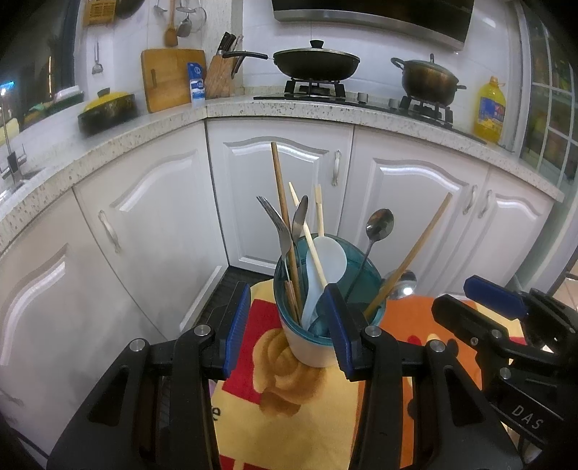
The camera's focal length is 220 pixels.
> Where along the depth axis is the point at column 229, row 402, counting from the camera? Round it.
9 inches.
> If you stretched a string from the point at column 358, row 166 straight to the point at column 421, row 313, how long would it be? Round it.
17 inches.
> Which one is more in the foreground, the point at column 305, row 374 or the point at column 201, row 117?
The point at column 305, row 374.
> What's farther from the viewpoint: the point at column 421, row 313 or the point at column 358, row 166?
The point at column 358, row 166.
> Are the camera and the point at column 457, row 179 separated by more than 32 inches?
No.
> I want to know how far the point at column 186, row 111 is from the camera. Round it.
19 inches.
